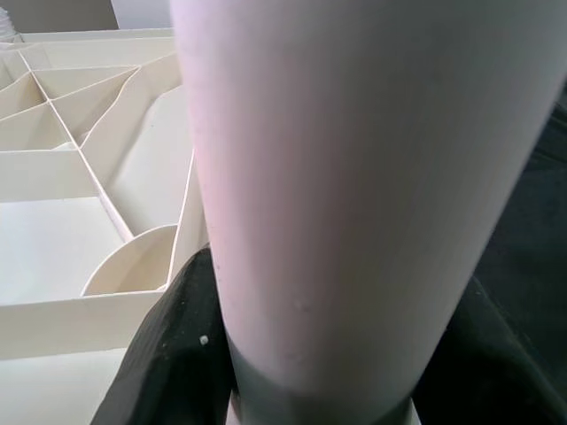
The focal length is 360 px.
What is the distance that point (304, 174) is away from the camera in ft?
0.15

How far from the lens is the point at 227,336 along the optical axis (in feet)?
0.20

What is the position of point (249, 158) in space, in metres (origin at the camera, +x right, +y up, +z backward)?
(-0.005, 0.007, -0.049)

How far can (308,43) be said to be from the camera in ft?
0.13

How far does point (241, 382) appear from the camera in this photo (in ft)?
0.21

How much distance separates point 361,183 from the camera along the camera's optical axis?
0.150ft

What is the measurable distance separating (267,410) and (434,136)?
0.169 feet

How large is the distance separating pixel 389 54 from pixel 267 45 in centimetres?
1.4

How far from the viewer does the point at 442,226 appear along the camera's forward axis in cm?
5.1

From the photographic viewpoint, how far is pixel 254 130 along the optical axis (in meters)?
0.05

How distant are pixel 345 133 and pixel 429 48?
0.01 m

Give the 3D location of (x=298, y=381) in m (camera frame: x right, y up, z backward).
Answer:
(0.002, -0.027, -0.055)

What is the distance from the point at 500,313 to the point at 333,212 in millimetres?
36

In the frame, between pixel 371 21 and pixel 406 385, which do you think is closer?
pixel 371 21

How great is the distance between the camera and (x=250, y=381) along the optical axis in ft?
0.20

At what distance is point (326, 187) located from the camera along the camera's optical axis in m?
0.05

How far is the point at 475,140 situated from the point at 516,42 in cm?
1.1

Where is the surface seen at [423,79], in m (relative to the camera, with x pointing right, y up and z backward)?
(0.016, 0.014, -0.040)

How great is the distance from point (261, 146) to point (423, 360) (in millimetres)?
43

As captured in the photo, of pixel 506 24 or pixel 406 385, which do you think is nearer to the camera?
pixel 506 24
